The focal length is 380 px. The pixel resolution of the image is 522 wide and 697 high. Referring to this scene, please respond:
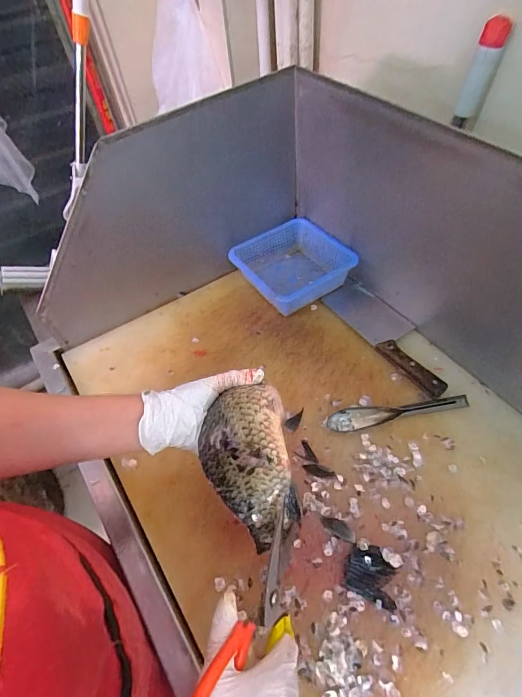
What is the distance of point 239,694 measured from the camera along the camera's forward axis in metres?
0.281

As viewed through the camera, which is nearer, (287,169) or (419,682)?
(419,682)

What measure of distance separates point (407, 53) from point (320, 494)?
67.3 cm

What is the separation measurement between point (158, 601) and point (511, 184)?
573 mm

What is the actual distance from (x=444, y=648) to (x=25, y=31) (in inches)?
51.28

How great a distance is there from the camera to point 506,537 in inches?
17.65

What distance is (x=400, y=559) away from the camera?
44.4 centimetres

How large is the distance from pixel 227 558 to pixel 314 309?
41.4 cm

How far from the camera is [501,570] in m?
0.429

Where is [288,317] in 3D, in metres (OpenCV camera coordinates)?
(0.048, -0.054, 0.675)

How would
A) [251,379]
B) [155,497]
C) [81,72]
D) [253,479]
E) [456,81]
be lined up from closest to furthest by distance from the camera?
[253,479]
[251,379]
[155,497]
[456,81]
[81,72]

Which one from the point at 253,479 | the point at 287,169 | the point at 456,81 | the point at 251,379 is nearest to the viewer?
the point at 253,479

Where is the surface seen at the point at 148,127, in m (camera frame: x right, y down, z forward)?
(-0.143, -0.282, 0.489)

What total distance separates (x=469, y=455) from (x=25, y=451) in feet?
1.696

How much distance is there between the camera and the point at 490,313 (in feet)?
1.672

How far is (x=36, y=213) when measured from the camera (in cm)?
114.4

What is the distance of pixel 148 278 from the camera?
662 millimetres

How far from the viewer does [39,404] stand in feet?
1.192

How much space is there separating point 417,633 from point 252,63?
41.02 inches

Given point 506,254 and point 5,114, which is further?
point 5,114

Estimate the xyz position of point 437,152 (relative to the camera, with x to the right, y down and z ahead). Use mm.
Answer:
(201, -222, 436)

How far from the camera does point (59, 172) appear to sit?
1139 millimetres

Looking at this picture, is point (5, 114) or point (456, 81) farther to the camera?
point (5, 114)
